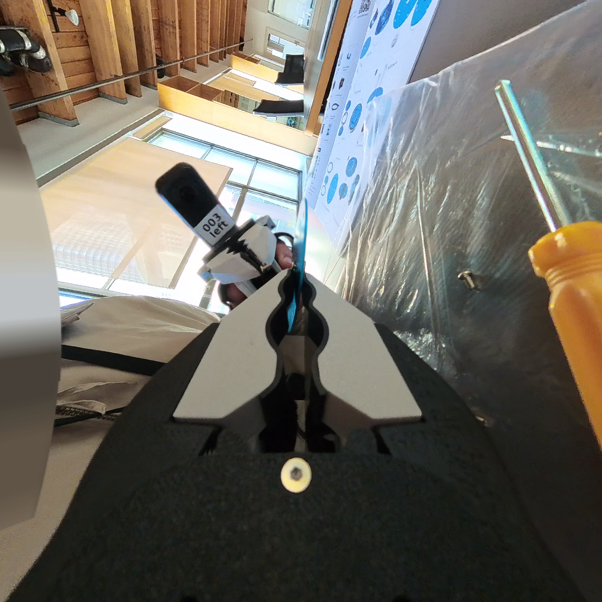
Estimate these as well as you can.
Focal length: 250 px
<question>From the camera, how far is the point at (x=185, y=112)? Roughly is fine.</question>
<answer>It's about 411 centimeters away.</answer>
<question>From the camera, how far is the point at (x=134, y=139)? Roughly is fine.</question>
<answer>It's about 328 centimeters away.</answer>
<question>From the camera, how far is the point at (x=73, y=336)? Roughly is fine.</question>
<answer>It's about 27 centimeters away.</answer>
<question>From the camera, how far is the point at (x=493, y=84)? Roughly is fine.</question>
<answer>It's about 11 centimeters away.</answer>
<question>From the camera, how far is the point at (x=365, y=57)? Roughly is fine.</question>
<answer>It's about 30 centimeters away.</answer>
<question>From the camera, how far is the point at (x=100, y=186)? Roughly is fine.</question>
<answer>It's about 251 centimeters away.</answer>
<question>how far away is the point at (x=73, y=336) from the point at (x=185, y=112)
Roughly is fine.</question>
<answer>About 521 centimeters.</answer>
